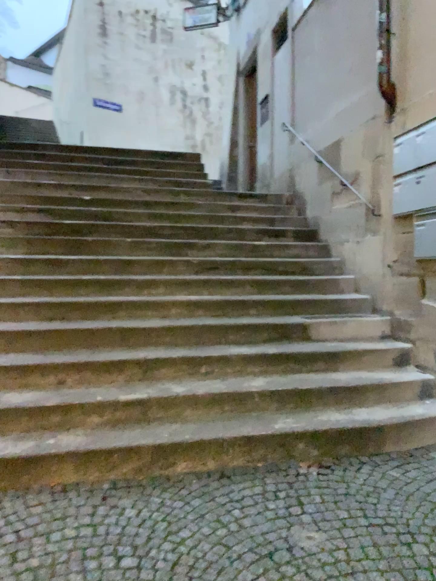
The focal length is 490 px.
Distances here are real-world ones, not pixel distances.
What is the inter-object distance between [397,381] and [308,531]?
1508mm

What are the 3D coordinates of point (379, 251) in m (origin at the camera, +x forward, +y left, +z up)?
(3.93, -1.31, 0.26)

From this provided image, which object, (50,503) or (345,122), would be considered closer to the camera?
(50,503)

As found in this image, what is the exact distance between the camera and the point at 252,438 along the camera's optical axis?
9.05 feet

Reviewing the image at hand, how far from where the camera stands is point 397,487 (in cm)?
242

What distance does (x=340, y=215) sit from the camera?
467 cm

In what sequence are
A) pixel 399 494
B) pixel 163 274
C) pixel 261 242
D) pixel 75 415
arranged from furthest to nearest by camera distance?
pixel 261 242 → pixel 163 274 → pixel 75 415 → pixel 399 494

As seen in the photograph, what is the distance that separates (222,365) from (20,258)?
201 centimetres

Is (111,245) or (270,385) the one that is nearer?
(270,385)

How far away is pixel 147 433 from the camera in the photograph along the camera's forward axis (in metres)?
2.62

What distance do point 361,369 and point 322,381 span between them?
0.38 meters

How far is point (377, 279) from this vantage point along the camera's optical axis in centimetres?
406

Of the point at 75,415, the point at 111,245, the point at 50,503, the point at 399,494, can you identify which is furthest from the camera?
the point at 111,245

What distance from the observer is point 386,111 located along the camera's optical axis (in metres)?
4.12

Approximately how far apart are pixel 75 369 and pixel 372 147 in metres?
3.04

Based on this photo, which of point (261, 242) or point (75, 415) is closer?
point (75, 415)

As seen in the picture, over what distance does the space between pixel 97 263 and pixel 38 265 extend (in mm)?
477

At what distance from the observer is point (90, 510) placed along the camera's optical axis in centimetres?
217

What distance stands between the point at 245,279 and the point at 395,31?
226cm

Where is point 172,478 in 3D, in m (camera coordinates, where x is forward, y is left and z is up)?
(2.45, 0.22, -0.98)

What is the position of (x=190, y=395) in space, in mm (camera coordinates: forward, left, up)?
(2951, 160, -671)

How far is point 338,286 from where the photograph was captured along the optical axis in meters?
4.37

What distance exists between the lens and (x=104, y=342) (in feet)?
10.7
